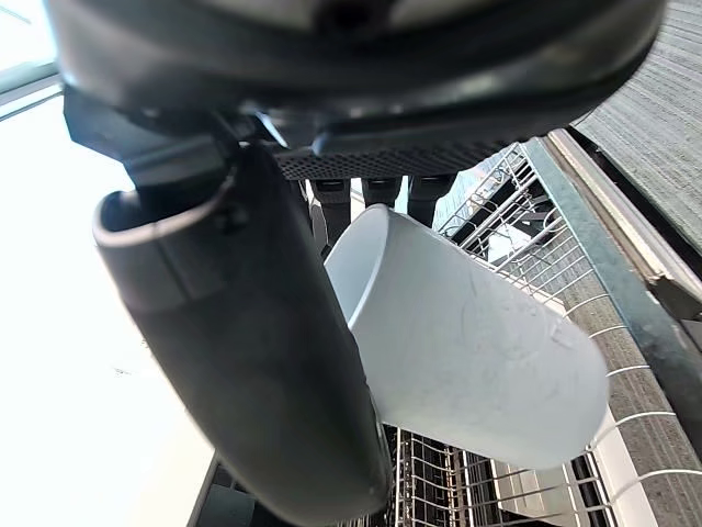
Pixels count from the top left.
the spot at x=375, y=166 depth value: 8.7 centimetres
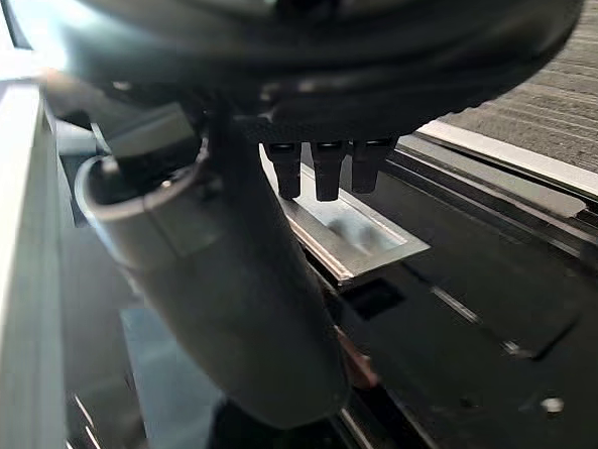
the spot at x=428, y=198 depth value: 29.8 centimetres
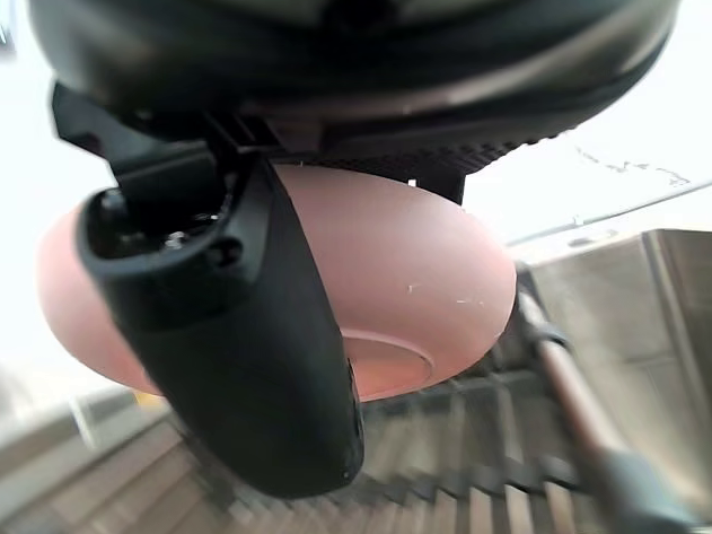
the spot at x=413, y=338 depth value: 8.6 centimetres
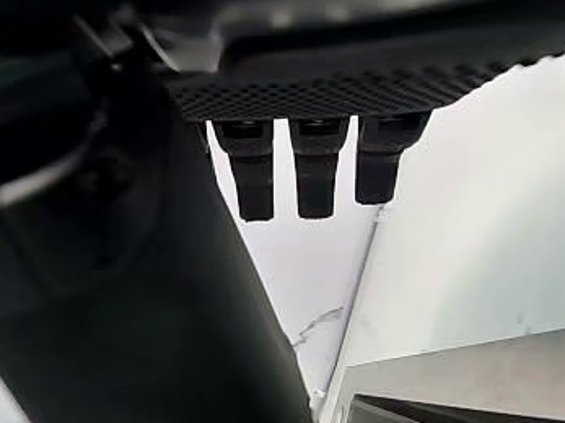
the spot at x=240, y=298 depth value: 6.1 centimetres
